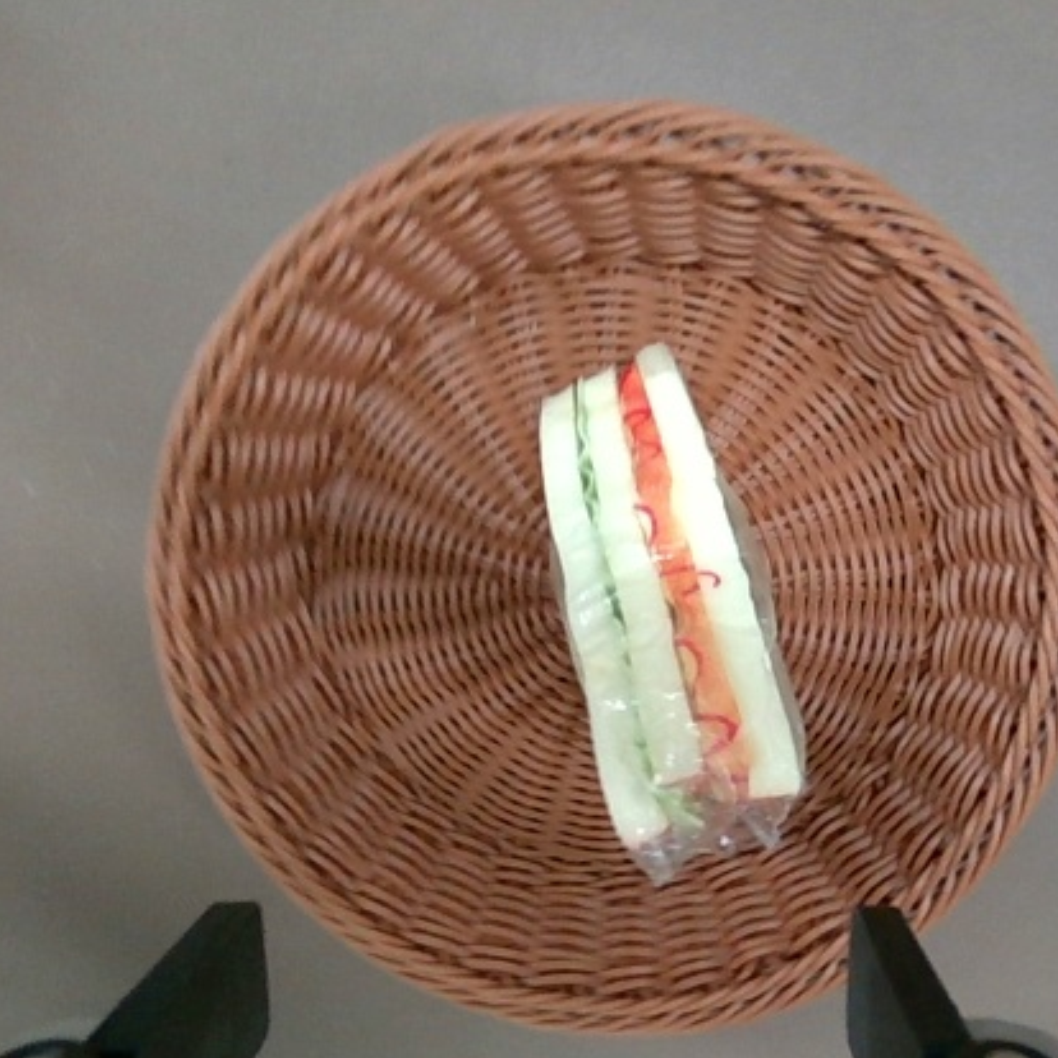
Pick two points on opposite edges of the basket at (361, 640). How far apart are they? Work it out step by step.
Real size ≈ 29.2 cm
Opposite edges: (231, 819), (1012, 312)
Size in the image = √((1012 − 231)² + (819 − 312)²) = 931 px
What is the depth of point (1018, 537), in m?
0.304
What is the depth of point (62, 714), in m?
0.379
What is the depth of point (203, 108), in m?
0.335
